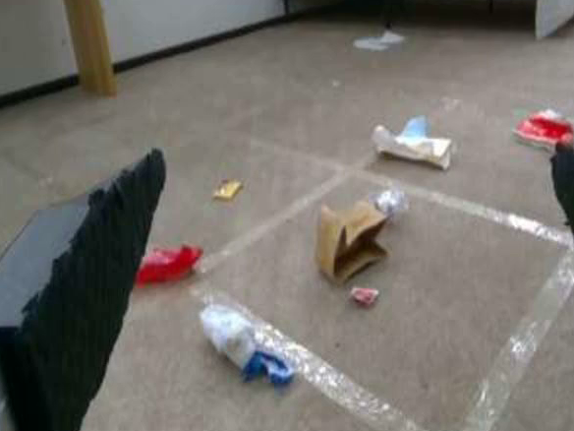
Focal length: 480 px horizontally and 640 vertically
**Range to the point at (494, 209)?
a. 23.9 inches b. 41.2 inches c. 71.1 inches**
b. 41.2 inches

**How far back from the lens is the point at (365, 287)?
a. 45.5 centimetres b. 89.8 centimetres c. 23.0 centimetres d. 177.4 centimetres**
b. 89.8 centimetres

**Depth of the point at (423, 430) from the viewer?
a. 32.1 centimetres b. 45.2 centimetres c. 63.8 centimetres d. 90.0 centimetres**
c. 63.8 centimetres

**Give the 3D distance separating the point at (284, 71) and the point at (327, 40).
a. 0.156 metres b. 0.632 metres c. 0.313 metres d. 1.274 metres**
b. 0.632 metres

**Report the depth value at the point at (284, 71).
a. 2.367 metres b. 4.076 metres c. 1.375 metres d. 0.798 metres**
a. 2.367 metres

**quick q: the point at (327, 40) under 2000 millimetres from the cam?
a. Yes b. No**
b. No

